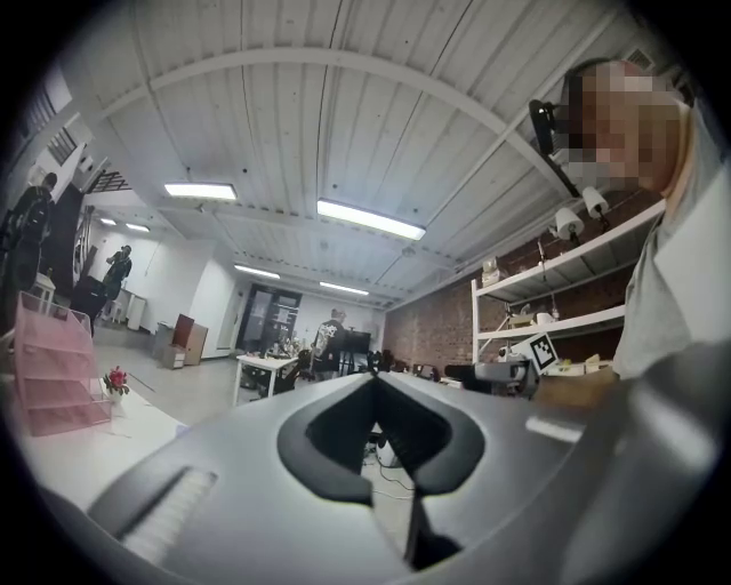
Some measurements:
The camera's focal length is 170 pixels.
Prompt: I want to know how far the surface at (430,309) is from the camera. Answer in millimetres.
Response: around 3482 millimetres

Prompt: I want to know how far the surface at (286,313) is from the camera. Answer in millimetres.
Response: around 4969 millimetres

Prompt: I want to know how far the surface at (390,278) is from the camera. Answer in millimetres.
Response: around 4133 millimetres

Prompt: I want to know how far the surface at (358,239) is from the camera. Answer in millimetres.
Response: around 2516 millimetres

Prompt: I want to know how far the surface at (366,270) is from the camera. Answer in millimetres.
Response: around 3900 millimetres

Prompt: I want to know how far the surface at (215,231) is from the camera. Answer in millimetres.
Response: around 2899 millimetres

